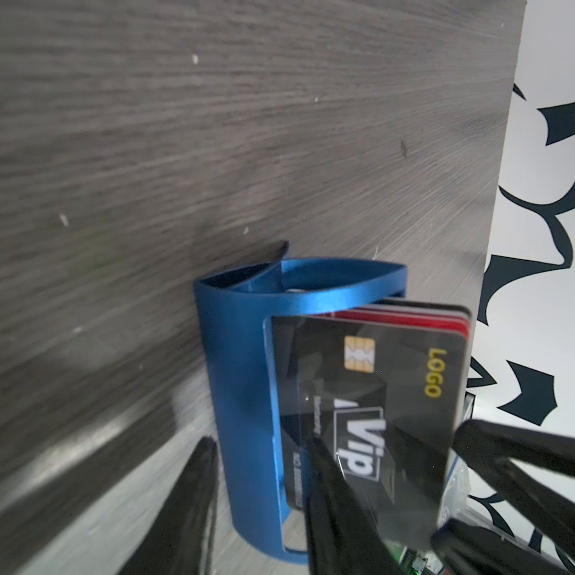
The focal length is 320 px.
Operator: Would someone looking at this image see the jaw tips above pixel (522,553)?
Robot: yes
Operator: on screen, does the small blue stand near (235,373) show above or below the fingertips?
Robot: above
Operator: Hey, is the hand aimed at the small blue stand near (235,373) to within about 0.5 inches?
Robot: no
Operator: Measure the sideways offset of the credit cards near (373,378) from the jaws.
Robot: 3.4 centimetres to the right
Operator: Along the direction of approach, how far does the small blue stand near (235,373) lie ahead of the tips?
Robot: 0.9 centimetres
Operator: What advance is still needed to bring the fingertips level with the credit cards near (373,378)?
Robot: 0.6 centimetres
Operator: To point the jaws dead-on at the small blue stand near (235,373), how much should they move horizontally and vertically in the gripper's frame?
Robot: 0.4 centimetres to the left; 2.4 centimetres up
